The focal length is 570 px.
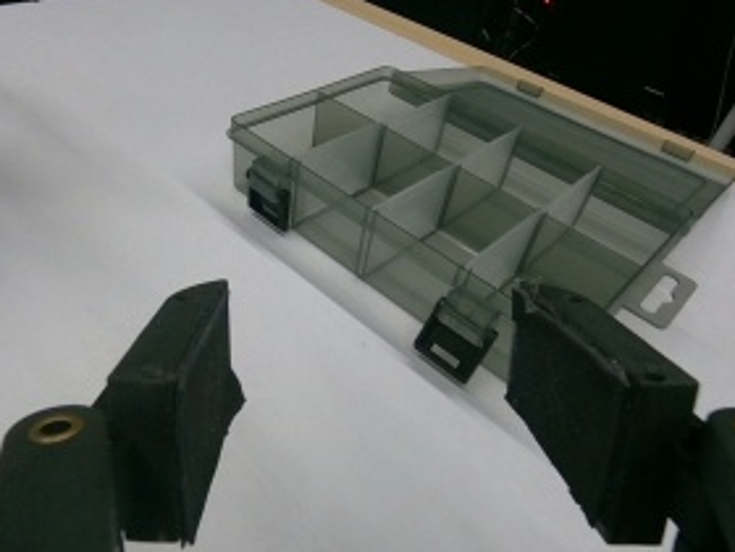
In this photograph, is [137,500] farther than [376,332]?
No

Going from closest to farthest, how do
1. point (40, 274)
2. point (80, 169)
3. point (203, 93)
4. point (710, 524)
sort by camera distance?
1. point (710, 524)
2. point (40, 274)
3. point (80, 169)
4. point (203, 93)

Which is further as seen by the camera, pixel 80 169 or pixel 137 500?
pixel 80 169

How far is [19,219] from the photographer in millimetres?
266

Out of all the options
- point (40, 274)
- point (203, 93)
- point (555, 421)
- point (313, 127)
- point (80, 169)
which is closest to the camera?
point (555, 421)

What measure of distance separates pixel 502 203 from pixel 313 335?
0.360ft

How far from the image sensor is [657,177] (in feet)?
1.259

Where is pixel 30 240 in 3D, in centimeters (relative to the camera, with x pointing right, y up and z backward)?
(-15.9, 1.7, -25.6)

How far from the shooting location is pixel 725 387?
0.860ft

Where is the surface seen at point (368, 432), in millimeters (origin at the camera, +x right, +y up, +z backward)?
(0, -58, -212)

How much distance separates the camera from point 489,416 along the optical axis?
0.227 m

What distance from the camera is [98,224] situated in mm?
272

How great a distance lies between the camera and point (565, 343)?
0.084 m

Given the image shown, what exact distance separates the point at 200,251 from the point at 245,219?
3.4 centimetres

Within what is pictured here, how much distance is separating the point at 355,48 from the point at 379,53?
21 millimetres

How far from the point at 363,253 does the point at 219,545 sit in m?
0.136

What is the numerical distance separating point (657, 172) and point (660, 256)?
0.512 ft

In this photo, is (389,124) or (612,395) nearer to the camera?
(612,395)

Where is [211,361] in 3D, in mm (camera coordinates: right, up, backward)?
(-23, -12, -80)

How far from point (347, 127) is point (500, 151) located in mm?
85

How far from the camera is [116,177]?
303 mm

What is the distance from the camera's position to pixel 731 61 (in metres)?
1.635

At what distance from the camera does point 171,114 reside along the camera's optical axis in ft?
1.189
